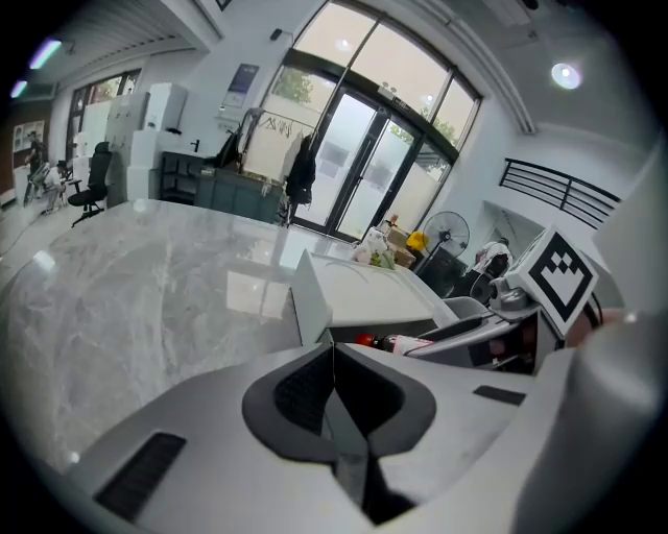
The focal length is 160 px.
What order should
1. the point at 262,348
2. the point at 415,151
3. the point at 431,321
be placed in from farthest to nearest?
1. the point at 415,151
2. the point at 431,321
3. the point at 262,348

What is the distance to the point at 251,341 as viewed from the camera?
6.65 inches

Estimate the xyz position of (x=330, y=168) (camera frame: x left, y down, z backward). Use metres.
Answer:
(0.030, -1.608, -2.320)

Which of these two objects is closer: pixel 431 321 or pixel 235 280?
pixel 235 280

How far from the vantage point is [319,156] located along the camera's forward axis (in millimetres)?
2197

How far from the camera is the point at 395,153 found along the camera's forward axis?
2.290 metres

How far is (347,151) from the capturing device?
220.1cm

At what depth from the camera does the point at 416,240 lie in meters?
2.863

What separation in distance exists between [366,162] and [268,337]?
9.547 ft

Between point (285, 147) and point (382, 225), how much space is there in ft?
6.448

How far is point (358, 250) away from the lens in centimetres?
51.8

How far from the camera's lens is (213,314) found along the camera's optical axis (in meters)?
0.172

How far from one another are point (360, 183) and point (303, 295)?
2.789 metres

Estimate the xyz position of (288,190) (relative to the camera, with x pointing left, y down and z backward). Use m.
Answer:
(0.609, -1.077, -2.037)

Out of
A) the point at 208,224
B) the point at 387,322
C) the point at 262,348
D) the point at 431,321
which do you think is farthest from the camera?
the point at 208,224

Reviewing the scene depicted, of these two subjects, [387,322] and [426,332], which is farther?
[426,332]

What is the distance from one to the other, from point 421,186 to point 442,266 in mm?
1637

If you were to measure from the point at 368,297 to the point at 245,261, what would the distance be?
0.783ft

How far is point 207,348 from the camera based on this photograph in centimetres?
13.5

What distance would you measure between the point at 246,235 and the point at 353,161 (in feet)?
8.567

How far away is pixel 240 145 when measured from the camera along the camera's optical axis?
63.25 inches

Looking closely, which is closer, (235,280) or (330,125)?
(235,280)

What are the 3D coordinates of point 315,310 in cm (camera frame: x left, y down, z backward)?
(1.9, 5.0, -17.9)
